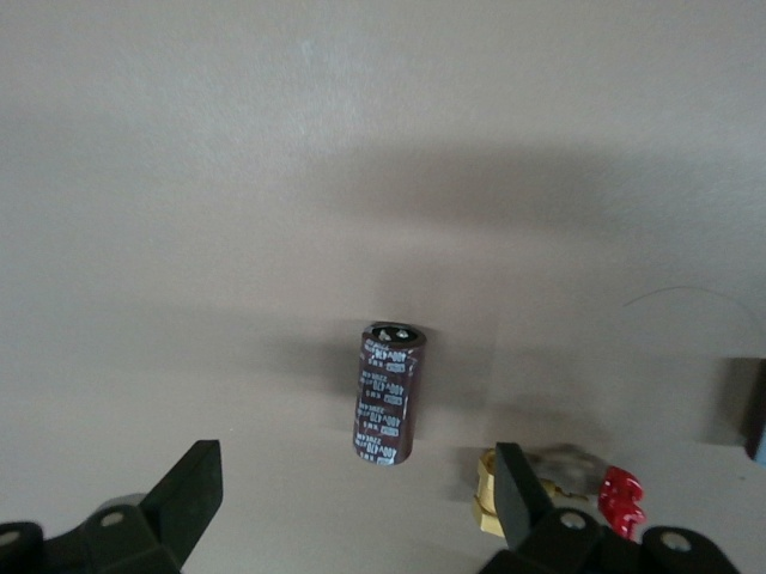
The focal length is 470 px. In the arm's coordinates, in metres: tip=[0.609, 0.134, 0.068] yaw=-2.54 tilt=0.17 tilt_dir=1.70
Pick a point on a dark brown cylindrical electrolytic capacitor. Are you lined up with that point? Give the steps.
Dark brown cylindrical electrolytic capacitor: at (391, 355)
Going straight down, the gripper lands at: (372, 402)
Offset right in the image ≈ 0.009 m
Offset up in the image ≈ 0.024 m
Image right, in the arm's axes = (cos(yaw), sin(yaw)) = (cos(-2.54), sin(-2.54)) = (-0.824, -0.566)
Image up, in the arm's axes = (-sin(yaw), cos(yaw)) = (0.566, -0.824)
Move = offset right × image right + offset up × image up = 0.009 × (-0.824, -0.566) + 0.024 × (0.566, -0.824) = (0.006, -0.025) m
Goal = tip + move = (0.609, 0.134) + (0.006, -0.025) = (0.615, 0.109) m
Distance to move = √(0.006² + (-0.025)²) = 0.026 m
Lined up (within 0.02 m)? 0.026 ≥ 0.02, so no
